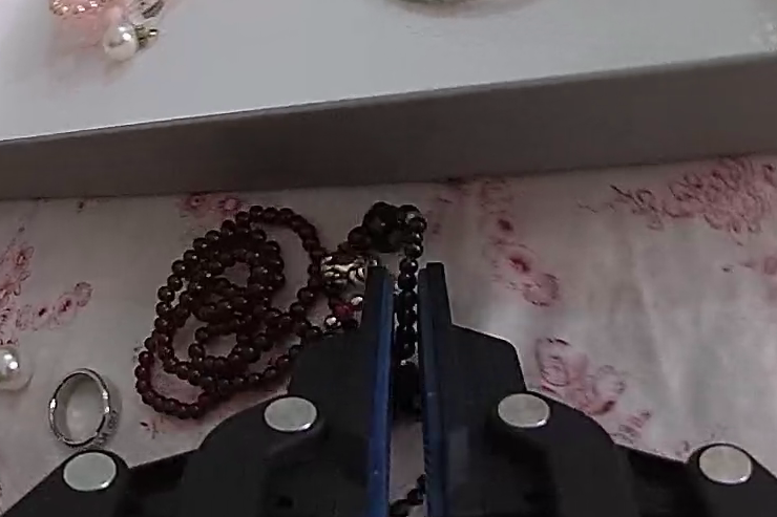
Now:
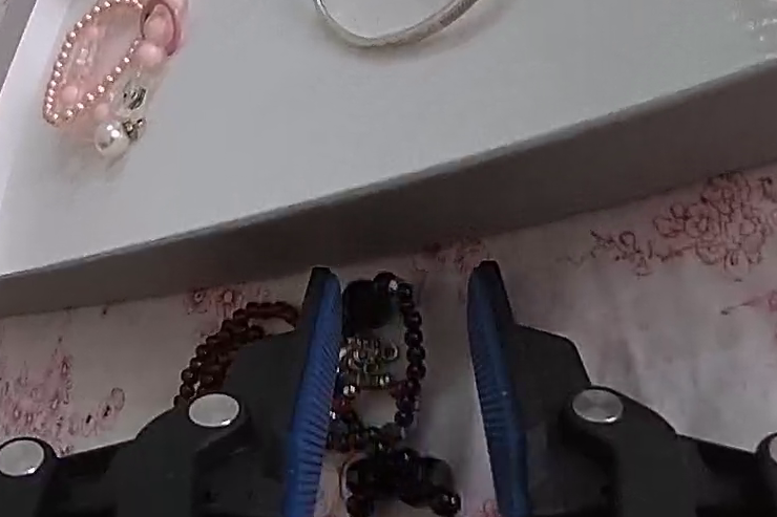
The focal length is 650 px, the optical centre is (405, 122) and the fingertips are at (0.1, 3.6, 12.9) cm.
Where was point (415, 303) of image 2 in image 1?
[428, 235]
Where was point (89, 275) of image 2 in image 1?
[74, 154]
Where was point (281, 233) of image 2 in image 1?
[305, 140]
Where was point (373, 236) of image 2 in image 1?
[400, 161]
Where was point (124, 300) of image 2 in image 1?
[107, 196]
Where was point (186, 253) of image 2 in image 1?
[192, 150]
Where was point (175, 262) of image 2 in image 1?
[177, 162]
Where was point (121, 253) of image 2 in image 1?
[117, 131]
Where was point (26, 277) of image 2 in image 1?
[0, 149]
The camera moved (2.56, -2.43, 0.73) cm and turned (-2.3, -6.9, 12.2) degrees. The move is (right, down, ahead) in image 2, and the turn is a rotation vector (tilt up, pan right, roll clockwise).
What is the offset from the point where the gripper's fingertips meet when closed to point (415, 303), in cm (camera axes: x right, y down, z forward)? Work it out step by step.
Same point in image 1: (428, 235)
Lens distortion: small
Without the rotation = (428, 235) rotated by (2.3, 6.9, -12.2) degrees = (527, 194)
Shift in x = 527 - 415 = 112 px
Pixels from centre = 527 - 405 = 122 px
Depth = (focal length × move right - pixels from centre × move ahead) / shift = (650 × 2.56 - 122 × 0.73) / 112 = (1664 - 89.06) / 112 = 1574.94 / 112 = 14.1 cm
Right of the camera = (x - centre x) × depth / focal length = (415 - 405) × 14.1 / 650 = 0.2 cm
Down from the camera = (y - centre y) × depth / focal length = (303 - 122) × 14.1 / 650 = 3.9 cm
Offset = (right, down, depth) - fingertips = (0.2, 3.9, 14.1) - (0.1, 3.6, 12.9) = (0.1, 0.3, 1.2) cm
Is that point where the fingertips would close? maybe
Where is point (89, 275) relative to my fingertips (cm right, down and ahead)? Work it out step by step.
Same point in image 1: (74, 154)
Lens distortion: too large to triangulate
Depth by eye ≈ 15.5 cm
Right of the camera ≈ -8.4 cm
Down from the camera ≈ 4.1 cm
Offset = (right, down, depth) - fingertips = (-8.4, 4.1, 15.5) - (0.1, 3.6, 12.9) = (-8.5, 0.5, 2.6) cm
Is that point where the fingertips would close? no
